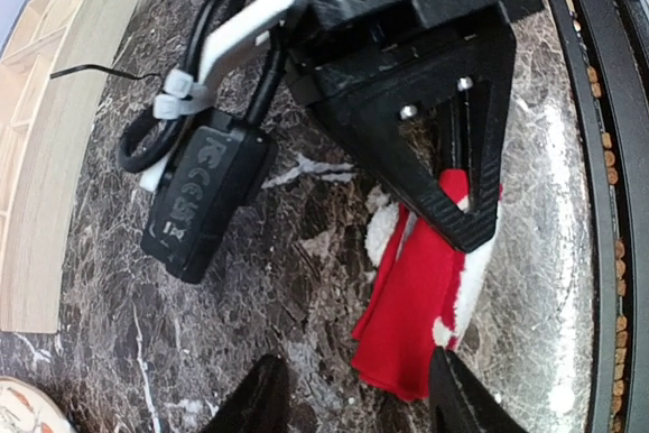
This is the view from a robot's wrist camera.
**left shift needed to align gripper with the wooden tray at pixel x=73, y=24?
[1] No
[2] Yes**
2

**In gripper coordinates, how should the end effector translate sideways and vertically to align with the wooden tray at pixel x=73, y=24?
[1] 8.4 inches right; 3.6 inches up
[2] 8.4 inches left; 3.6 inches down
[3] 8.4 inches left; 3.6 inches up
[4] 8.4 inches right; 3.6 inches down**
3

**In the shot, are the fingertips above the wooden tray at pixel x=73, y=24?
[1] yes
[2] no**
2

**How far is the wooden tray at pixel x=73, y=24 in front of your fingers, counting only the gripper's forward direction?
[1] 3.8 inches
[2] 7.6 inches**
2

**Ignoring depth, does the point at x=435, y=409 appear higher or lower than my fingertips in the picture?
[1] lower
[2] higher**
1

